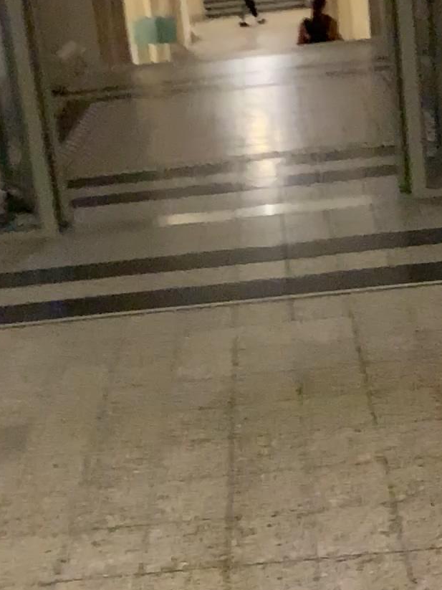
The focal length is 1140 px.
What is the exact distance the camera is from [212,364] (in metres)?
3.78

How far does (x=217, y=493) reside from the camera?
3.00 meters

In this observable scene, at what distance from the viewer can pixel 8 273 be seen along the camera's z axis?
480cm

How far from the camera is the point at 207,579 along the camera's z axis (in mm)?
2650

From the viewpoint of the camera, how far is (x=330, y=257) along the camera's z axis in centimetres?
453

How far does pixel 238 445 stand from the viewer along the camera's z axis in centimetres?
323

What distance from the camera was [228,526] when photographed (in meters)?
2.85

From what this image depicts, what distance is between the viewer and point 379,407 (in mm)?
3347
